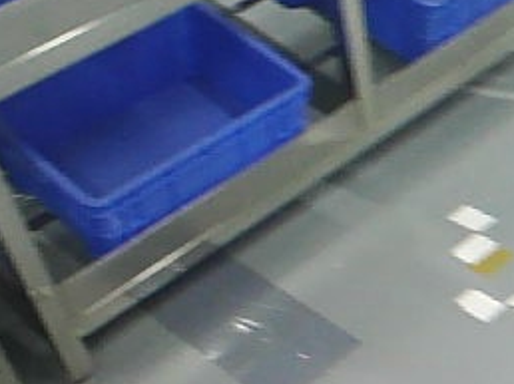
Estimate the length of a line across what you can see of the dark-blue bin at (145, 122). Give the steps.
Actual size: about 43.7 cm
Edges: (28, 192), (268, 50)
Apparent size = sqrt((268 - 28)^2 + (192 - 50)^2) = 279 px
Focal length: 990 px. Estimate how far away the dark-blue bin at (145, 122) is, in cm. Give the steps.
Distance = focal length * actual size / apparent size = 990 * 43.7 / 279 = 155.1 cm
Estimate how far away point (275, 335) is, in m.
1.533
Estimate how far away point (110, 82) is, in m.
1.685
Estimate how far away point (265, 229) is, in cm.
172.3
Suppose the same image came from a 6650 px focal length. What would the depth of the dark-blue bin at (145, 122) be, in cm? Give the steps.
Distance = focal length * actual size / apparent size = 6650 * 43.7 / 279 = 1041.6 cm
